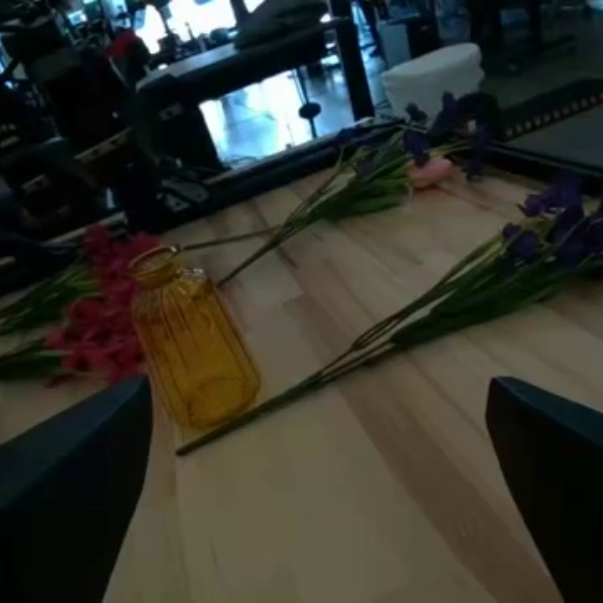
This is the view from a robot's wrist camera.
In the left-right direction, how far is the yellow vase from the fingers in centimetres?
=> 5.3cm to the left
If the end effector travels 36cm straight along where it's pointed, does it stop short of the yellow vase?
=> no
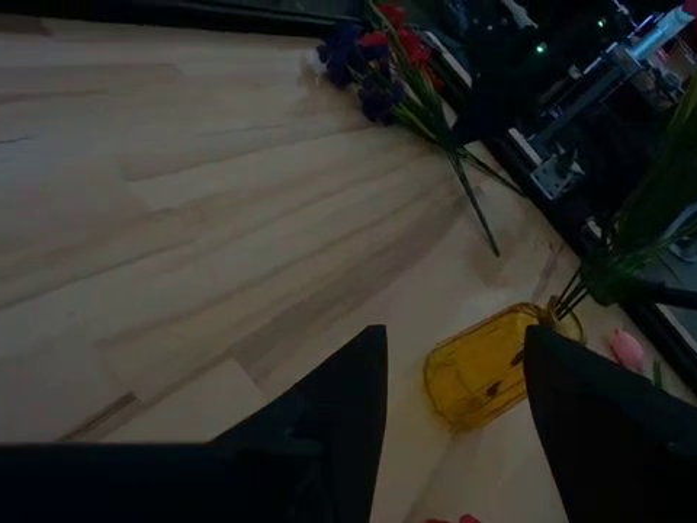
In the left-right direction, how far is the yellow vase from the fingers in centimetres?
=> 3.0cm to the right
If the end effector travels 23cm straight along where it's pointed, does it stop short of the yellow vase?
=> no
